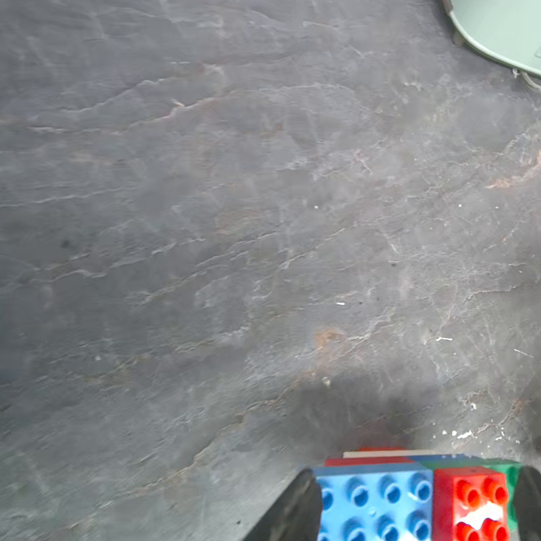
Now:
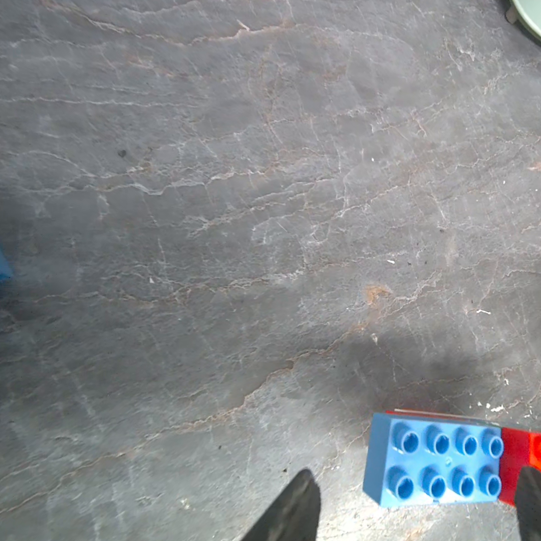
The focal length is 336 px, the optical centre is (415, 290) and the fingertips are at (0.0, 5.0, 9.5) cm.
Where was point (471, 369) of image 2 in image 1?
[433, 398]
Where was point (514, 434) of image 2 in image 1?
[442, 476]
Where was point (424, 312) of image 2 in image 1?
[379, 348]
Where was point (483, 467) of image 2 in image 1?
[413, 512]
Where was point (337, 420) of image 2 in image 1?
[291, 467]
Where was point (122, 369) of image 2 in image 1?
[74, 444]
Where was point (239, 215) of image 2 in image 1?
[181, 283]
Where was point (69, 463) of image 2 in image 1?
[25, 539]
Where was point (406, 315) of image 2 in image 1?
[359, 354]
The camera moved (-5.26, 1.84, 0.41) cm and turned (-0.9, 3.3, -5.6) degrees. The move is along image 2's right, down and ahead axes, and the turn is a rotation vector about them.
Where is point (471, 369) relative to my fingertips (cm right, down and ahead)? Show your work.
Match in image 1: (433, 398)
Lens distortion: small
With the camera's turn undone = (433, 398) rotated by (0.9, -3.3, 5.6) degrees = (403, 392)
Parallax in x = 403 - 471 = -68 px
Pixels from centre = 403 - 415 = -12 px
Depth = (focal length * move right - pixels from centre * move ahead) / parallax = (336 * (-5.26) - (-12) * 0.41) / (-68) = (-1767.36 - (-4.92)) / (-68) = -1762.44 / (-68) = 25.9 cm
Right of the camera: about 4.3 cm
Down from the camera: about 5.7 cm
From the fingertips = (right, down, depth) - fingertips = (4.3, 5.7, 25.9) - (0.0, 5.0, 9.5) = (4.3, 0.7, 16.4) cm
Between the fingers? no
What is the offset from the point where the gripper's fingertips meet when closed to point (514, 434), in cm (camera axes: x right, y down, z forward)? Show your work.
Match in image 1: (442, 476)
Lens distortion: small
With the camera's turn undone = (442, 476) rotated by (0.9, -3.3, 5.6) degrees = (405, 470)
Parallax in x = 405 - 514 = -109 px
Pixels from centre = 405 - 415 = -10 px
Depth = (focal length * move right - pixels from centre * move ahead) / parallax = (336 * (-5.26) - (-10) * 0.41) / (-109) = (-1767.36 - (-4.1)) / (-109) = -1763.26 / (-109) = 16.2 cm
Right of the camera: about 4.8 cm
Down from the camera: about 6.5 cm
From the fingertips = (right, down, depth) - fingertips = (4.8, 6.5, 16.2) - (0.0, 5.0, 9.5) = (4.8, 1.5, 6.7) cm
Between the fingers? no
